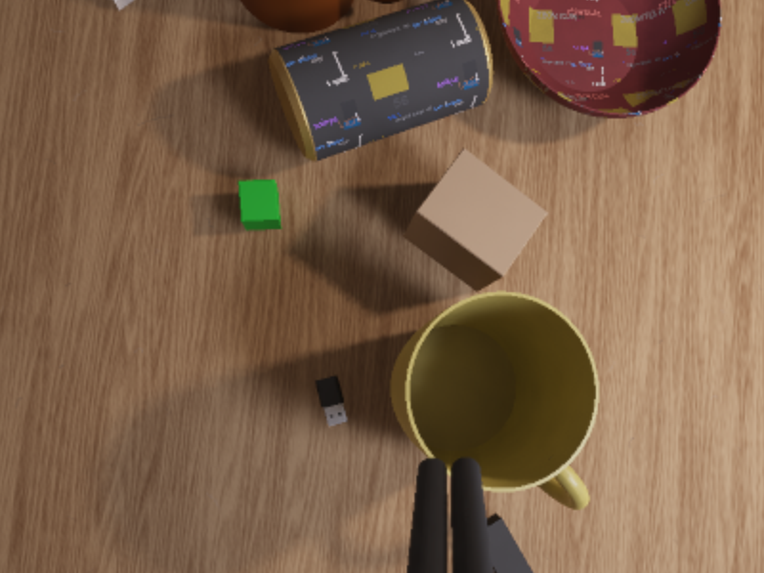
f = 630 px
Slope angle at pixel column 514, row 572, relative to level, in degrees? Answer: 0
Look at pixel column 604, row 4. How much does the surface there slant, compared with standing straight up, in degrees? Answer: 90
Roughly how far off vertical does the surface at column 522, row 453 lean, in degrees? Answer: 2
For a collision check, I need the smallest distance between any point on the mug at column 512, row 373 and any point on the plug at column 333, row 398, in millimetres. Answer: 29
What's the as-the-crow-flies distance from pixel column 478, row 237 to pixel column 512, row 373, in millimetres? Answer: 102
